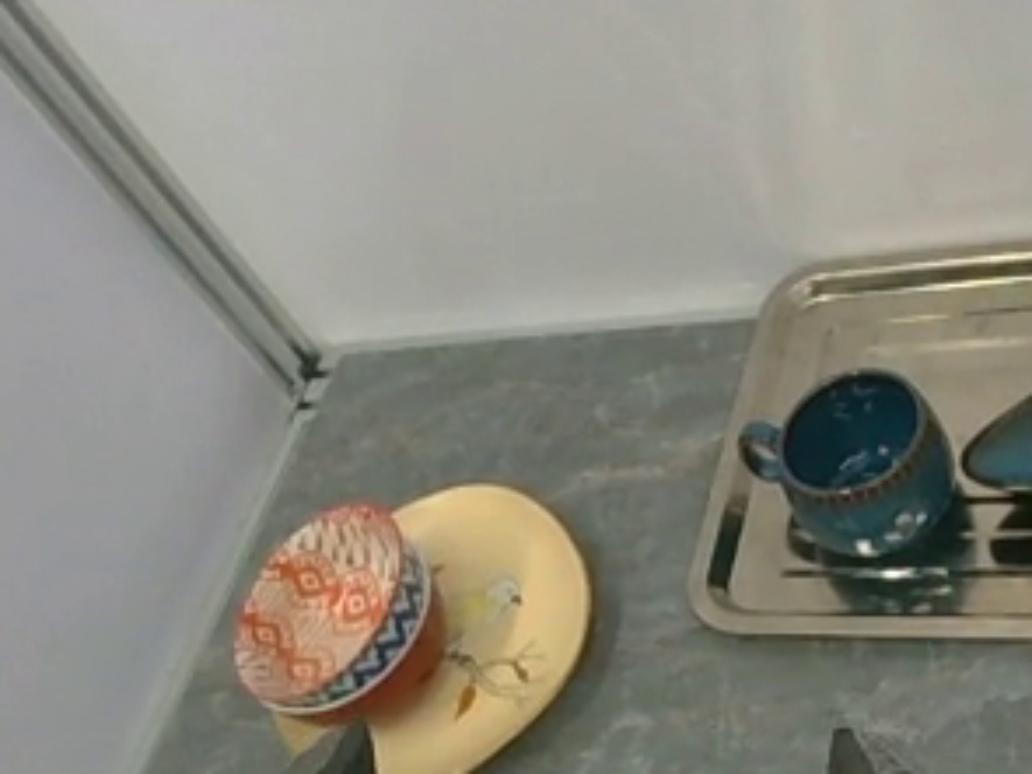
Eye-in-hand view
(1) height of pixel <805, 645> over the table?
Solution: 0.0 centimetres.
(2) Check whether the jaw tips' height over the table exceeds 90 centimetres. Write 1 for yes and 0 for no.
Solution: 0.
